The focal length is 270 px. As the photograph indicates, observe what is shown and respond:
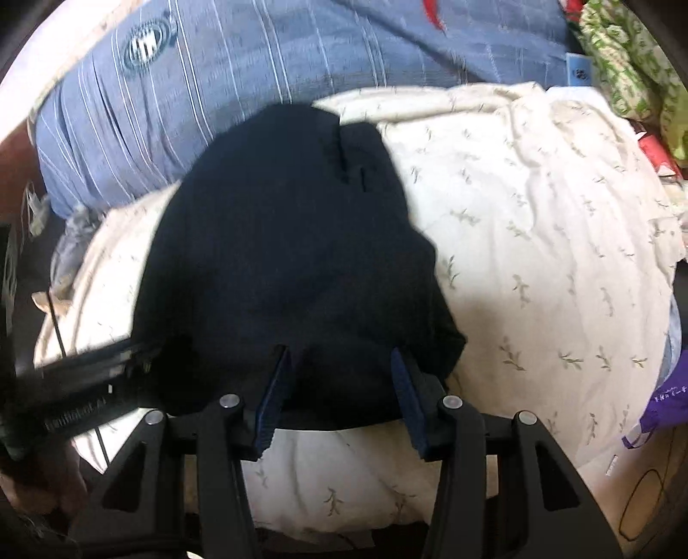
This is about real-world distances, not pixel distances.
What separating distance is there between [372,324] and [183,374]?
121 mm

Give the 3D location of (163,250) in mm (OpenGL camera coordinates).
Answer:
(-143, 27, -177)

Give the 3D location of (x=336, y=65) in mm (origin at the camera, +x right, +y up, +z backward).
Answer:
(-7, 357, -321)

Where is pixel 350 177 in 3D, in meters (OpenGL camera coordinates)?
(0.006, 0.073, -0.171)

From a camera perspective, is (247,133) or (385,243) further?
(247,133)

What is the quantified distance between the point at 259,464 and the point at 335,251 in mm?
157

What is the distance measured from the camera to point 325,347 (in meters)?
0.129

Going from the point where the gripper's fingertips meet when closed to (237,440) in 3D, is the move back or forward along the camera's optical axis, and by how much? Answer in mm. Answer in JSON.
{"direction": "back", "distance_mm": 68}

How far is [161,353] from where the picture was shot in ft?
0.422

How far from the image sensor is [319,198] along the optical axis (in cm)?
16.0

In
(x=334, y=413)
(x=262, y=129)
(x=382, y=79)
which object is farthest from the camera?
(x=382, y=79)

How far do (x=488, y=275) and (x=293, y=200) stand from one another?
14.7 centimetres

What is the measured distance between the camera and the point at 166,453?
0.052m

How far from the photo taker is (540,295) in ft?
0.503

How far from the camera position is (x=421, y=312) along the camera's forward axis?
0.122m

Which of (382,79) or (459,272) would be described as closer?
(459,272)

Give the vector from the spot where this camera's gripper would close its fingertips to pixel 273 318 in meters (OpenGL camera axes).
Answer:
(-0.038, 0.017, -0.011)

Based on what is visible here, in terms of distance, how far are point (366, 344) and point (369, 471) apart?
3.54 inches

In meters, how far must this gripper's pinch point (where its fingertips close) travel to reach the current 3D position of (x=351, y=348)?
0.007

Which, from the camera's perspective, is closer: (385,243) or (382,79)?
(385,243)

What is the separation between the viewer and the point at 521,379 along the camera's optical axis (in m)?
0.135

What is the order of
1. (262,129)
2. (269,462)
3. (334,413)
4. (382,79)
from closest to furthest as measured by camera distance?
(334,413)
(269,462)
(262,129)
(382,79)

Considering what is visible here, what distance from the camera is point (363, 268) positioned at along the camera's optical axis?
13.2 centimetres

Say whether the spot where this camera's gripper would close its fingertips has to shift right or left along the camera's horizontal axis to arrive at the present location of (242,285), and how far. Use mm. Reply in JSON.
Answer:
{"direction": "left", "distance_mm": 60}

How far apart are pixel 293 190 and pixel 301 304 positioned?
0.080m

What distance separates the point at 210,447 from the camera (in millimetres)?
53
